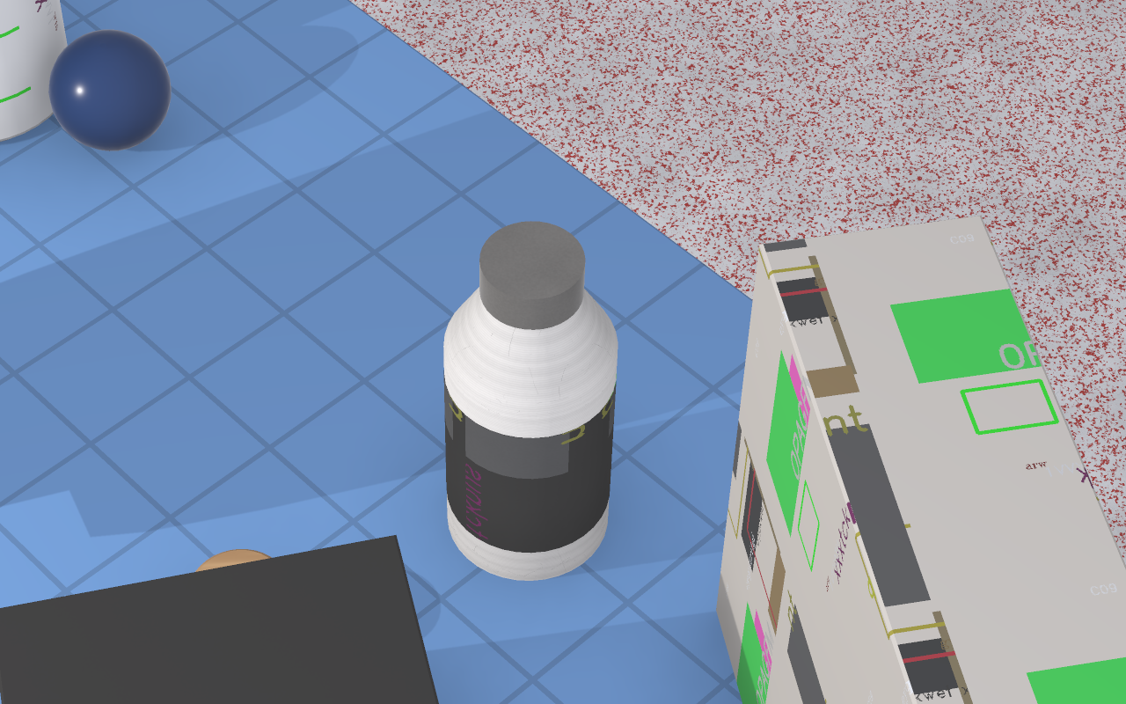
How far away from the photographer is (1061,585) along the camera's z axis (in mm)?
591

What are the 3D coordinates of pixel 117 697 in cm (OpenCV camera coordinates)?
(-12.1, 9.4, 69.0)

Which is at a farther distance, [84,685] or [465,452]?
[465,452]

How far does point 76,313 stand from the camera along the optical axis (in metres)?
0.86

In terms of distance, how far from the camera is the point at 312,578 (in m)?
0.72

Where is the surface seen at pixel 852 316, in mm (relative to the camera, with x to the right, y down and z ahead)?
(73, -9, 644)

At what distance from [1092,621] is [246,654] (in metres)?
0.24

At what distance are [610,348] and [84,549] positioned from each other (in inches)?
7.27

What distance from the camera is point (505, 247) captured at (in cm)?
72.1

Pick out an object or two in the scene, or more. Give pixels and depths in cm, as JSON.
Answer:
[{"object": "bottle", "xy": [530, 408], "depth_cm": 73.0}]

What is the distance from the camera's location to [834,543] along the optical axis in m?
0.62

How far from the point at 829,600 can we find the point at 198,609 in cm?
18.4

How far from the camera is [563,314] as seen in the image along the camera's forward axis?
718mm

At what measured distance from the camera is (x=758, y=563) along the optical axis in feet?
2.35

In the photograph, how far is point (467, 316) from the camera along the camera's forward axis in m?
0.73

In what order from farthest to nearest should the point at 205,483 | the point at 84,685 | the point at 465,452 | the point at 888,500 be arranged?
the point at 205,483
the point at 465,452
the point at 84,685
the point at 888,500

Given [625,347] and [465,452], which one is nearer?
[465,452]

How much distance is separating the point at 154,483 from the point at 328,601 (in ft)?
0.41
